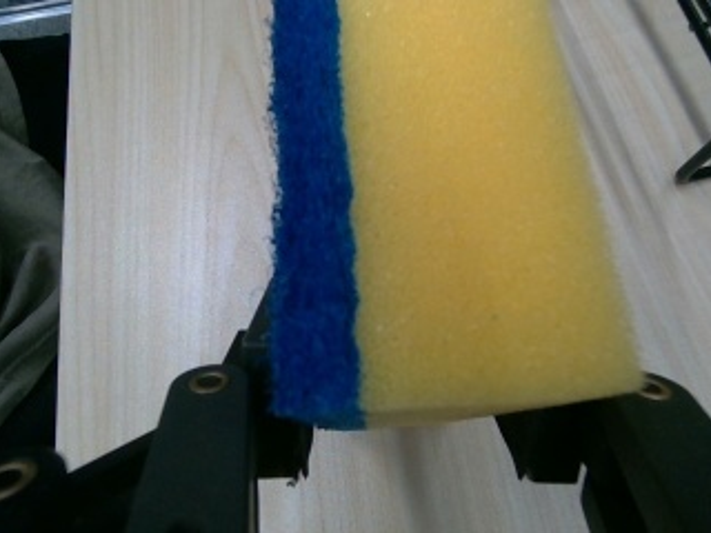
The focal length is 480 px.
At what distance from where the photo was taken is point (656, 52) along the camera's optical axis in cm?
18.7

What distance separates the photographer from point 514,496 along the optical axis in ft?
0.47

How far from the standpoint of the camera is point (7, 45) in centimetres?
33.0

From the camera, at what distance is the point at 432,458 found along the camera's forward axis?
147mm

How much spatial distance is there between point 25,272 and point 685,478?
31.3 cm

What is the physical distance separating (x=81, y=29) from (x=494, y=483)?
248 mm

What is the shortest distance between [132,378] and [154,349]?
0.01m

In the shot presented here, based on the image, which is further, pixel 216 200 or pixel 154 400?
pixel 216 200

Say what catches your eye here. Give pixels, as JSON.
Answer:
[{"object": "sponge", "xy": [458, 212]}]

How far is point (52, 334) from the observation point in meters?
0.28

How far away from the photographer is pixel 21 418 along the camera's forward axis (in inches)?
10.12

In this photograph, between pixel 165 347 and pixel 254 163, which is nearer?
pixel 165 347

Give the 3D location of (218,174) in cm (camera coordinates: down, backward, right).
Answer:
(-3.6, -18.5, -5.3)

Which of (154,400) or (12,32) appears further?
(12,32)

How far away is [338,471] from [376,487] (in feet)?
0.04

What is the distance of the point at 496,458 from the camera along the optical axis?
0.477 ft

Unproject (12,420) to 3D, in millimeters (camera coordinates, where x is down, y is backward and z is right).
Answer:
(83, -256, -185)

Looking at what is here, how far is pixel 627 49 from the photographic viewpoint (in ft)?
0.62
